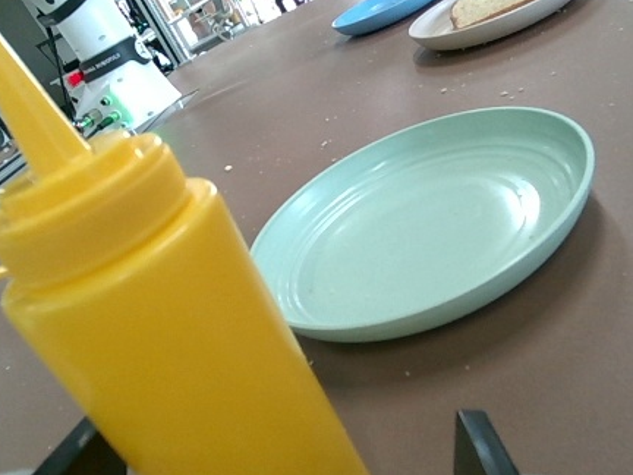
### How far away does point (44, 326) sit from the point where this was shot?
Somewhere near 9.3 centimetres.

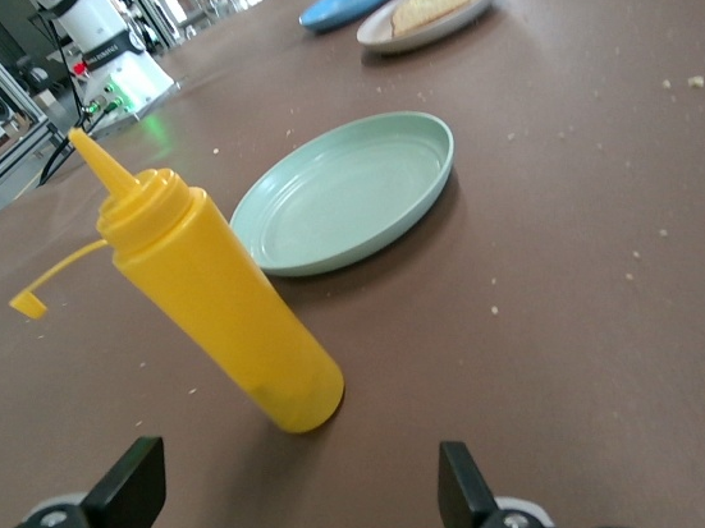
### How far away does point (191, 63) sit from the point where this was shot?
Somewhere near 126.2 centimetres.

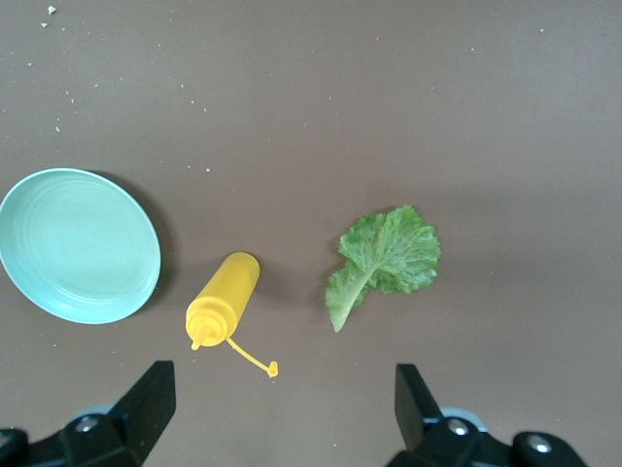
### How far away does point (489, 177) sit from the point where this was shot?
Somewhere near 43.9 centimetres.

